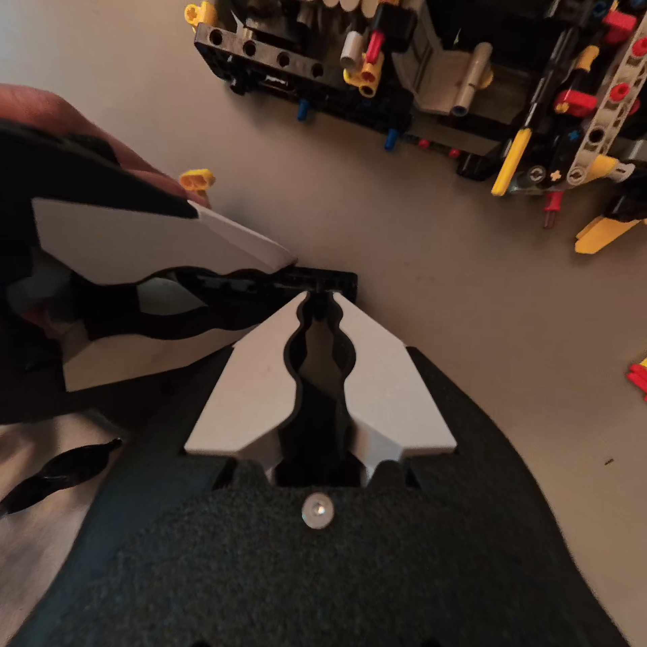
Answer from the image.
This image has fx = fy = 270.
Query: Which has the larger depth value, the yellow panel located at 602,234 or the surface at 176,221?
Result: The yellow panel located at 602,234 lies farther out.
Query: So which is further, the beige table located at 455,314 or the surface at 473,56?
Result: Probably the beige table located at 455,314.
Query: what is distance of the surface at 471,98 to the camera
Answer in centimetres.
Result: The surface at 471,98 sits about 11.6 cm away.
Query: does the surface at 478,13 exceed 5 cm in distance from the camera
(Y/N)
Result: Y.
Query: distance camera the surface at 326,444
Answer in centimetres.
Result: Maybe 16.2 cm.
Query: Seen from the camera, which is farther off, the surface at 119,30 or the surface at 382,494?
Result: Looks like the surface at 119,30.
Query: Calculate the distance from the yellow panel located at 602,234 to the surface at 119,30. Answer in centimetres.
Result: Roughly 27.6 cm.
